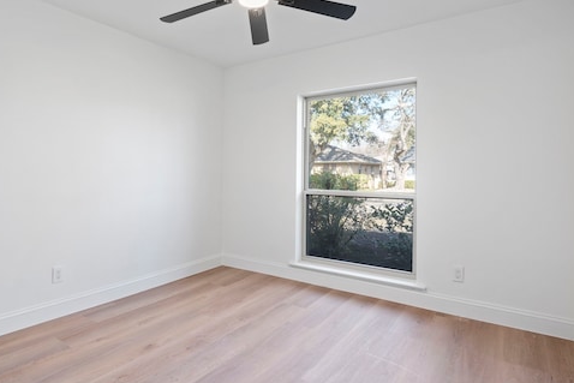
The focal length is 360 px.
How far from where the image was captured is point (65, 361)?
2178 millimetres

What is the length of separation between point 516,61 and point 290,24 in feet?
5.97

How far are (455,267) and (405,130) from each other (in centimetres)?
129

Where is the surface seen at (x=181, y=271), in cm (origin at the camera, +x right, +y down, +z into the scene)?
(-117, 89, 392)

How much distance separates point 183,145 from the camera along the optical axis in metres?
3.92

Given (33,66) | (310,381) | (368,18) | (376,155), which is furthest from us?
(376,155)

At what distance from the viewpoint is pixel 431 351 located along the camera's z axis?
2542mm

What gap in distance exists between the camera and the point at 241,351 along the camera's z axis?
2.42 meters

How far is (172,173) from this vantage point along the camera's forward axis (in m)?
3.81

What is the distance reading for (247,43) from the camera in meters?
3.58

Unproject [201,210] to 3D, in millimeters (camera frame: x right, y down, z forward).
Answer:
(-1033, 224, 4199)

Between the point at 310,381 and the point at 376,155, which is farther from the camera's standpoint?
the point at 376,155

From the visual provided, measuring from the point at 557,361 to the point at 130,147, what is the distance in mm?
3635

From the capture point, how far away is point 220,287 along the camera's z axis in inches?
144

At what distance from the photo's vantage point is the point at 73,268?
2.91 metres

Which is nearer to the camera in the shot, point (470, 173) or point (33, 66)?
point (33, 66)

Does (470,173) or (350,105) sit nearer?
(470,173)

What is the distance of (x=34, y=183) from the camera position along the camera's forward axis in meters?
2.60

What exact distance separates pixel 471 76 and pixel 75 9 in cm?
330

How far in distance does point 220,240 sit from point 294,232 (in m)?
1.06

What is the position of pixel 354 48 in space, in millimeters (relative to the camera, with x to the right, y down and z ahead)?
(660, -1419, 3537)

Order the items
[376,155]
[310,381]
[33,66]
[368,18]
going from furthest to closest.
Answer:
[376,155] → [368,18] → [33,66] → [310,381]

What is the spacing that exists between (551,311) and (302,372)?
1.95 meters
